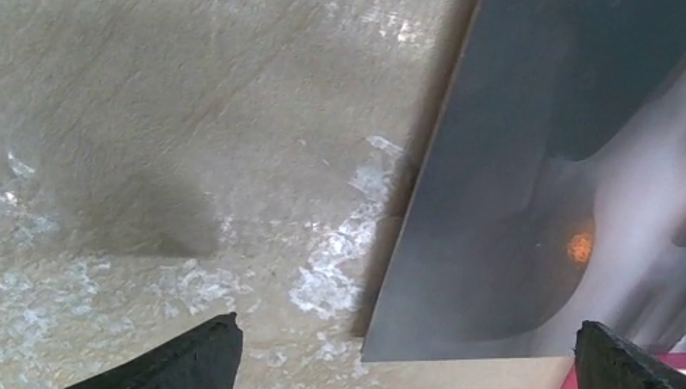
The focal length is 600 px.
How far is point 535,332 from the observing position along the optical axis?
214mm

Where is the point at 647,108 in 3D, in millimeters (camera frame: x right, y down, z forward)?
(98, -28, 184)

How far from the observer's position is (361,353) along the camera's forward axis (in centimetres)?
19.7

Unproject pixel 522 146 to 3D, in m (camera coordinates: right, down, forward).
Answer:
(0.054, -0.014, 0.177)

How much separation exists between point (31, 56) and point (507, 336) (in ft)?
0.537

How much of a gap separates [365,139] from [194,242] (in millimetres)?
52

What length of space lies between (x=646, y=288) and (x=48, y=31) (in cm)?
21.2

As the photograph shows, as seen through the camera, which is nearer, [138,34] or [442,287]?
[138,34]

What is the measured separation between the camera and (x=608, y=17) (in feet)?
0.541

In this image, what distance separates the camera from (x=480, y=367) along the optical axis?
8.68 inches

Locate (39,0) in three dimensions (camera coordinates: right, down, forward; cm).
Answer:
(-5.8, -3.8, 13.1)

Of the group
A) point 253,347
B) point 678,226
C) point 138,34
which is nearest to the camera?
point 138,34

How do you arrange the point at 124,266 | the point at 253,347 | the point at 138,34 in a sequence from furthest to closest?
the point at 253,347 > the point at 124,266 > the point at 138,34

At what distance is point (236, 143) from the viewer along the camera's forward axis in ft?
0.508

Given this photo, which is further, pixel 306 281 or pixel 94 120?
pixel 306 281

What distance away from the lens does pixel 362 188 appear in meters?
0.170

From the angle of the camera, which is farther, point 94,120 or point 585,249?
point 585,249

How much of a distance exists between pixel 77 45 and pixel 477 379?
6.72 inches

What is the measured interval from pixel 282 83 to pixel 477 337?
113mm

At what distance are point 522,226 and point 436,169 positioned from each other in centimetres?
4.1

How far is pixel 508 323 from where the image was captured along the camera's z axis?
0.208 m

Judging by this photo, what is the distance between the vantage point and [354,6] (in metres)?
0.147

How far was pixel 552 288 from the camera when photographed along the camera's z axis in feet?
0.679
